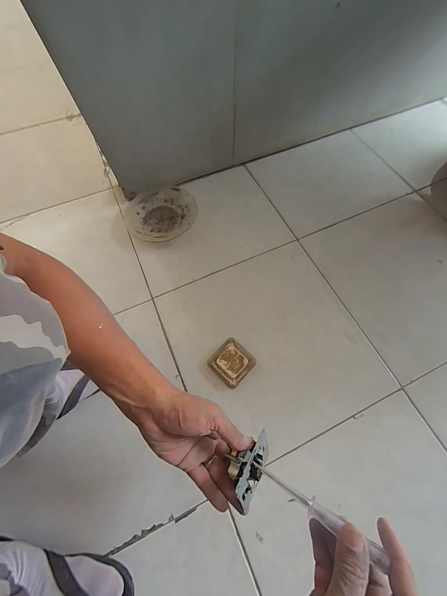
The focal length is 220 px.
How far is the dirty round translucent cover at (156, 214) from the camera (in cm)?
60.6
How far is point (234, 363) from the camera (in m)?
0.448
